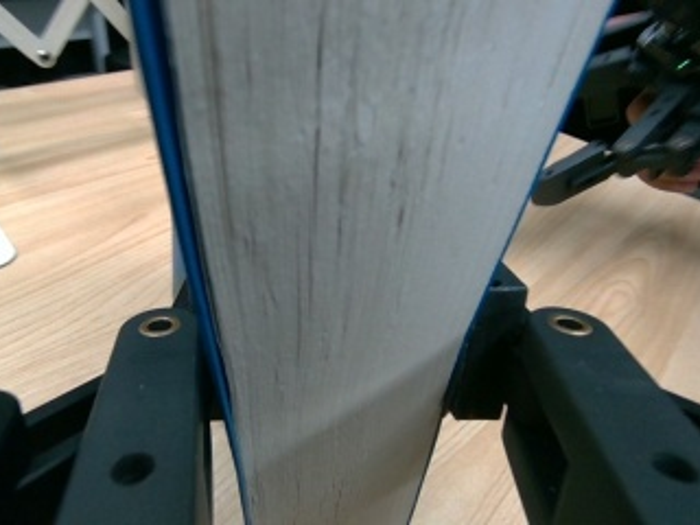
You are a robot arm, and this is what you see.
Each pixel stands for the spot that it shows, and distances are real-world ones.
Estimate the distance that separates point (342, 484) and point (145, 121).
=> Approximately 380 millimetres
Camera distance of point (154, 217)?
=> Approximately 286 millimetres
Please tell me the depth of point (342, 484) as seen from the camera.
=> Approximately 92 millimetres
